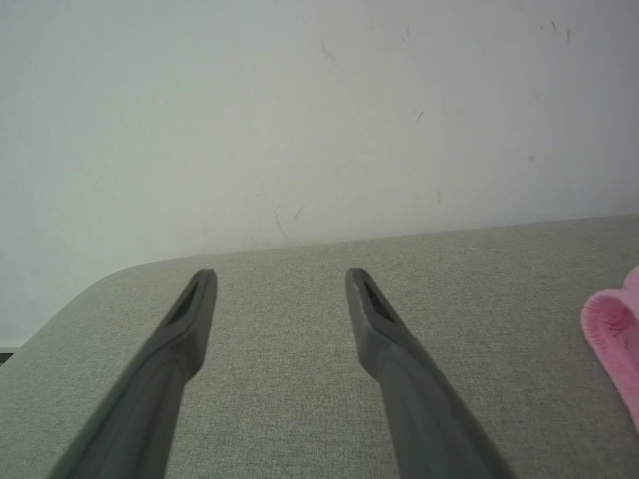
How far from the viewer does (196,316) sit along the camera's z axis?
0.265 feet

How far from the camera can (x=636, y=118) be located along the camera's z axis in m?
0.454

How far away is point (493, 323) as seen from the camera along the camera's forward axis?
0.824 ft

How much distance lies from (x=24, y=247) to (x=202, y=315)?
811mm

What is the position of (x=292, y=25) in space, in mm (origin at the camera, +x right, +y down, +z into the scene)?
(-35, -280, 414)

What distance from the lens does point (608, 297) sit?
0.208 metres

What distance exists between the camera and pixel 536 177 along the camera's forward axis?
506mm

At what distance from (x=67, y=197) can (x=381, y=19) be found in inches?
23.83

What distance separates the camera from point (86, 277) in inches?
26.35

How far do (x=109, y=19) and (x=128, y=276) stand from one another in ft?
1.194

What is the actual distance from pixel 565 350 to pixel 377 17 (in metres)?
0.408

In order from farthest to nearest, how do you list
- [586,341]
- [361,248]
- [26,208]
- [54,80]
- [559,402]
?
[26,208]
[54,80]
[361,248]
[586,341]
[559,402]

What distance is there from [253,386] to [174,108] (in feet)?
1.404

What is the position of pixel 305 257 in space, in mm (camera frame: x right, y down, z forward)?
(-18, 22, 399)

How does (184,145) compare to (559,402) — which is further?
(184,145)

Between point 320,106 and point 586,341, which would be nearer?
point 586,341

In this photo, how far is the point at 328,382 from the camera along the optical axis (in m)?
0.228

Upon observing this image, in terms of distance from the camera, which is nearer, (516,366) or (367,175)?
(516,366)

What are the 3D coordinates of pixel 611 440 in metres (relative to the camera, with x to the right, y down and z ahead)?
(0.150, 0.104, 0.173)

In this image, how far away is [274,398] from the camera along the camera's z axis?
0.223 metres

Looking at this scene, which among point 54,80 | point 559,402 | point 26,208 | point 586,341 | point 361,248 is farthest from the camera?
point 26,208

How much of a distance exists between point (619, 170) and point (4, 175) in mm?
1030

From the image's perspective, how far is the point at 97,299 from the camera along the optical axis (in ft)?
1.335
